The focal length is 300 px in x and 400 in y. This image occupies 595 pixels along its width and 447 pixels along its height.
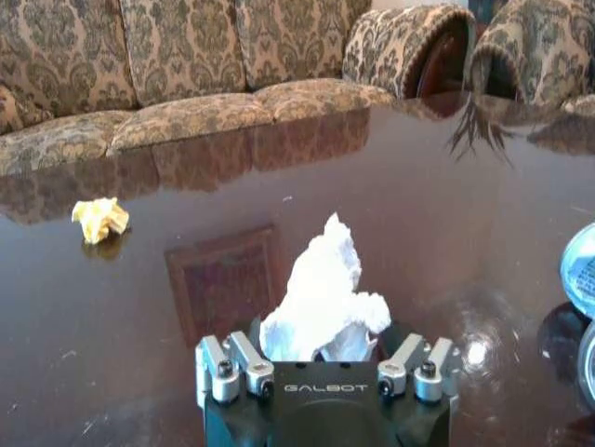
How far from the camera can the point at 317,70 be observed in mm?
1596

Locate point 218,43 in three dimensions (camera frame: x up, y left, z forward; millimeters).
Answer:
(675, 402, 1472)

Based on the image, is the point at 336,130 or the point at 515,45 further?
the point at 515,45

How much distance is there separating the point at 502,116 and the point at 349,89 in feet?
2.269

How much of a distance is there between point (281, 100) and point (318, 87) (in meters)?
0.218

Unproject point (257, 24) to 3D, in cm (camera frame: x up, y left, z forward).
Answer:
(75.2, 20.9, 149.0)

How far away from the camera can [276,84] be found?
1560 mm

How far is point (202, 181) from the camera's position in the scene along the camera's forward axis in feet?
1.500

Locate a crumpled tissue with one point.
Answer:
(325, 299)

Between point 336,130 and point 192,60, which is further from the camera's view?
point 192,60

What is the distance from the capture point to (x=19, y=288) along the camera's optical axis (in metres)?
0.278

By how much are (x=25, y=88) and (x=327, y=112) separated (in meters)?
1.286

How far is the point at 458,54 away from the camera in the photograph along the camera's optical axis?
122.1 cm

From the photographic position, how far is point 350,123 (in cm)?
65.6

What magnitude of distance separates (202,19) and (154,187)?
4.075ft

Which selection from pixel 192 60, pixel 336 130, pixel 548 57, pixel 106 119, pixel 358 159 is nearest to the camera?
pixel 358 159

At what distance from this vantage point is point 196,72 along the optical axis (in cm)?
145.9

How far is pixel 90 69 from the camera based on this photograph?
1.340 meters
